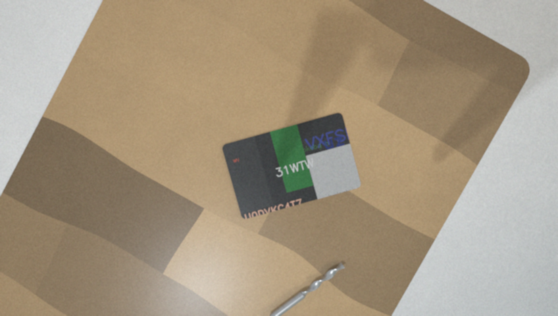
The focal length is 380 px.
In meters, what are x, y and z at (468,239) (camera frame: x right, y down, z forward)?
(0.133, 0.057, 0.266)

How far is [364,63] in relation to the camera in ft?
0.854

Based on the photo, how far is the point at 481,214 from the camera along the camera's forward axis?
0.265m

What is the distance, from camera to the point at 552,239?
0.266 metres

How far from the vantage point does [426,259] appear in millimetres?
266

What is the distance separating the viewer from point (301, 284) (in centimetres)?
26.7

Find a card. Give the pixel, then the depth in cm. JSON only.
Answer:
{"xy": [291, 166], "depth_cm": 26.2}

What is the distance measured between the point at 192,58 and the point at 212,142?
5.9 cm

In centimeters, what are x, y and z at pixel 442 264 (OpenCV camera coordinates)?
(11.5, 7.5, 26.7)

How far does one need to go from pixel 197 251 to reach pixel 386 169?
0.472 ft

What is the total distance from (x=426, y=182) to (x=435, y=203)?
1.6 cm

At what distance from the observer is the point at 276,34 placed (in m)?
0.259

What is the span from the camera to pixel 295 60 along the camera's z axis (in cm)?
26.0

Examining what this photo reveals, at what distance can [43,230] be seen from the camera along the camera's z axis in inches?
10.41

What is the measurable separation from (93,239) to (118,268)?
0.027 metres
